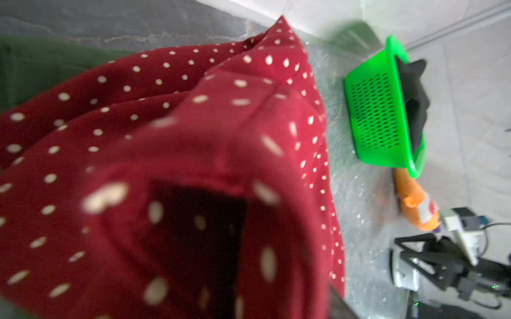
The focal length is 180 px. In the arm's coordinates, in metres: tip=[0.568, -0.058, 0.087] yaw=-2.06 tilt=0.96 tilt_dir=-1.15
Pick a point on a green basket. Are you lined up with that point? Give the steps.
Green basket: at (376, 109)
Going straight down, the gripper lands at: (201, 235)
Gap right in the image ≈ 0.317 m
Gap up in the image ≈ 0.182 m
Image right, in the arm's axes = (cos(yaw), sin(yaw)) = (cos(-2.06), sin(-2.06)) = (-0.470, -0.883)
Image up, in the arm's axes = (-sin(yaw), cos(yaw)) = (0.883, -0.470)
Move = gap right · image right + gap up · image up = 0.317 · (-0.470, -0.883) + 0.182 · (0.883, -0.470) = (0.012, -0.365) m
Goal = tip + move = (0.568, -0.058) + (0.012, -0.365) = (0.580, -0.423) m
Distance to move = √(0.012² + (-0.365)²) = 0.365 m
Lined up (within 0.02 m)? 0.365 ≥ 0.02, so no
